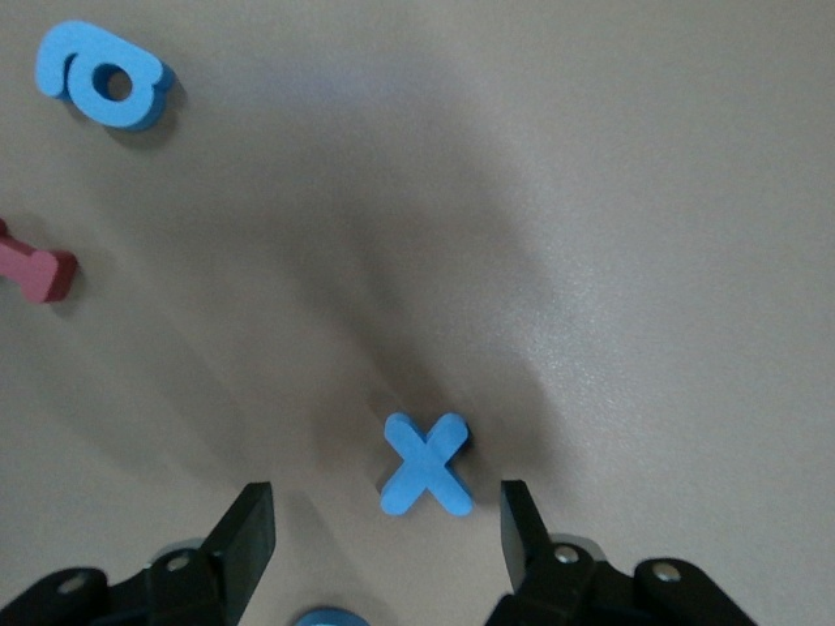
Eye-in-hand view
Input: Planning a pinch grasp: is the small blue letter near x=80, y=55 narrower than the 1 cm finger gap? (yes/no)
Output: No
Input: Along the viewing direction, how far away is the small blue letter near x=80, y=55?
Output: 13.9 cm
